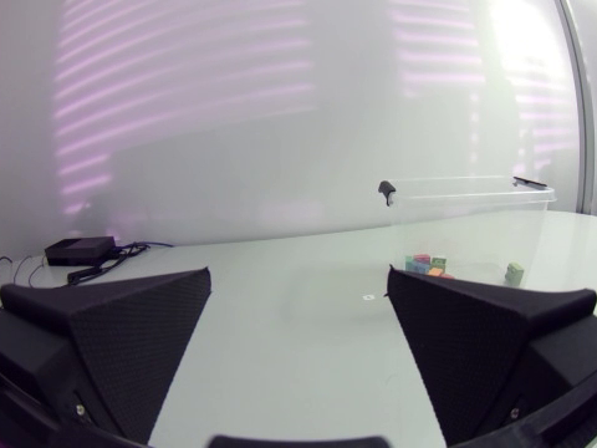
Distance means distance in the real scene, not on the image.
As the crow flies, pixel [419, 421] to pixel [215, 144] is 75.9 cm.
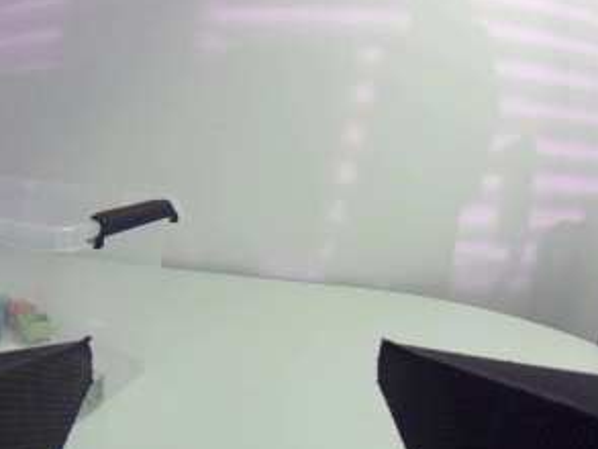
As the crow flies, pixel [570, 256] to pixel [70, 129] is 99.5 cm.
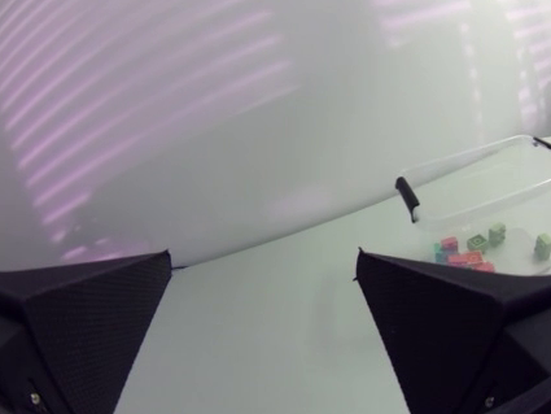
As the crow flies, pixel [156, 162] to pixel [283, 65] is 40.7 cm.
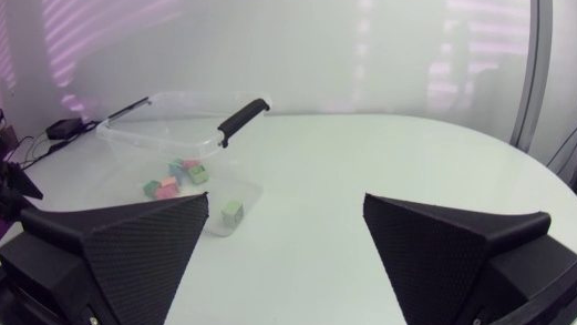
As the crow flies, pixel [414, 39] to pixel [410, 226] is 72.4 cm.
